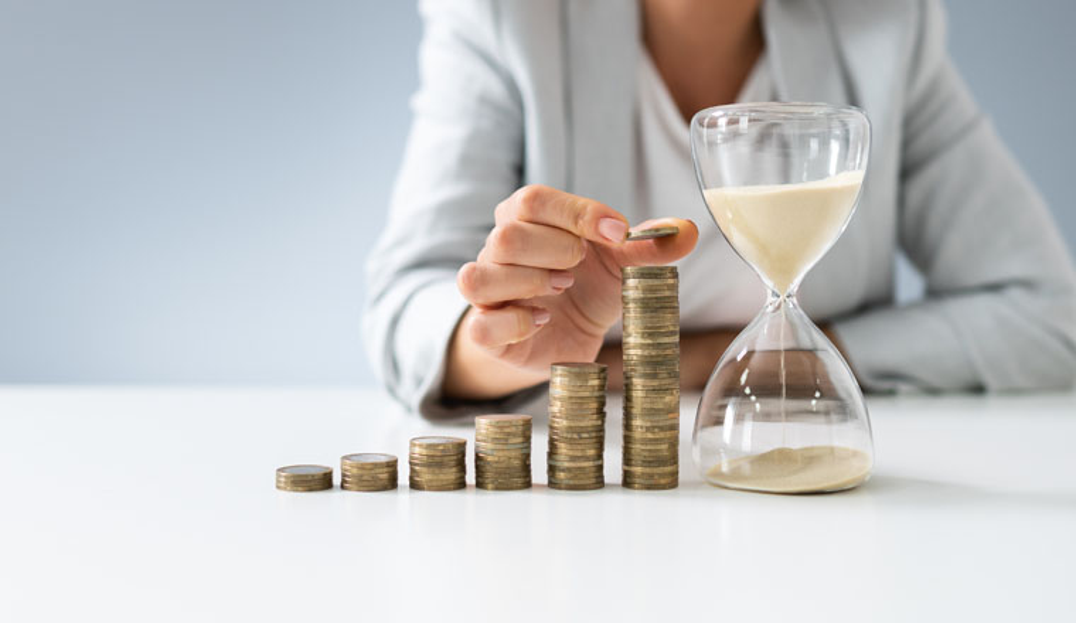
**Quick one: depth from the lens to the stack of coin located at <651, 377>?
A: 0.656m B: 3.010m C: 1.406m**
A

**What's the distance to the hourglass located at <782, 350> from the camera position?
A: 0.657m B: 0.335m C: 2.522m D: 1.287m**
A

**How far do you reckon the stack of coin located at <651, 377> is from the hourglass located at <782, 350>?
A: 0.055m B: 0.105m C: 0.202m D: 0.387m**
A

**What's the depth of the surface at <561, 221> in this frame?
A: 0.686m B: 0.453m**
A

